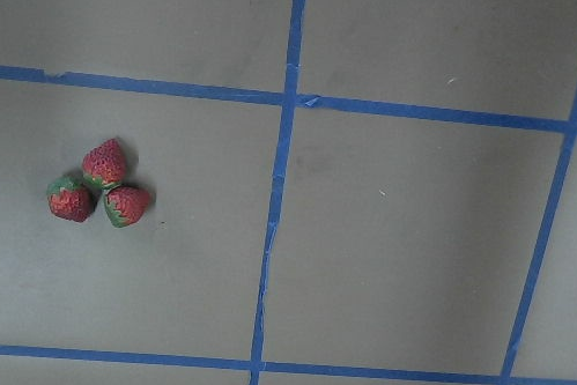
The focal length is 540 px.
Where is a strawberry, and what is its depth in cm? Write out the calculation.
Location: (69, 198)
Endpoints: (51, 182), (86, 217)
Span in the image = sqrt((86 - 51)**2 + (217 - 182)**2) = 49 px
Real span ~ 3.7 cm
Distance = focal length * real span / span in the image = 540 * 3.7 / 49 = 40.8 cm
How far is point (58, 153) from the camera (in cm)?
42.9
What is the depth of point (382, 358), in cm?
49.5
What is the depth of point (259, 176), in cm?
44.1
